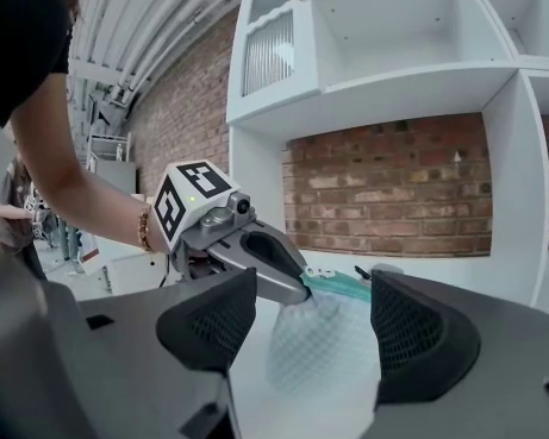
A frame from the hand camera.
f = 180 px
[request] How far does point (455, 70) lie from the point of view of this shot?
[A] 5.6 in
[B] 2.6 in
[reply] A
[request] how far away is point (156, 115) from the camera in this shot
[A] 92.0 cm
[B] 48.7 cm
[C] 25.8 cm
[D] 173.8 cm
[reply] D
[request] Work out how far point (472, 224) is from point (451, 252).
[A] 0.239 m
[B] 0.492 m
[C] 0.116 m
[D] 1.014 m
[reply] C
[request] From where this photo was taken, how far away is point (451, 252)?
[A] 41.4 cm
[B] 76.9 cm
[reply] A
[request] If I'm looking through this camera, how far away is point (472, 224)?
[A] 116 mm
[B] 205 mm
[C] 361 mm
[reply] C
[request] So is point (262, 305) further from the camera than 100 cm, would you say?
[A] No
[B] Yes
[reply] A
